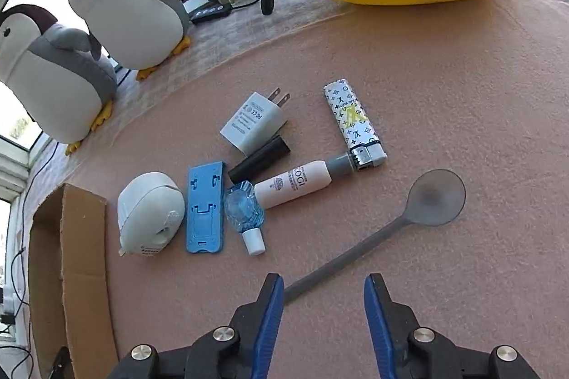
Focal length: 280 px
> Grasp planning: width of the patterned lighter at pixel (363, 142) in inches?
Approx. 0.9 inches
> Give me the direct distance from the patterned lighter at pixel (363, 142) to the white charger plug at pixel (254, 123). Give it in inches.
Approx. 3.4 inches
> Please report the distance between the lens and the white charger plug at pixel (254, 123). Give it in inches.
Approx. 8.3 inches
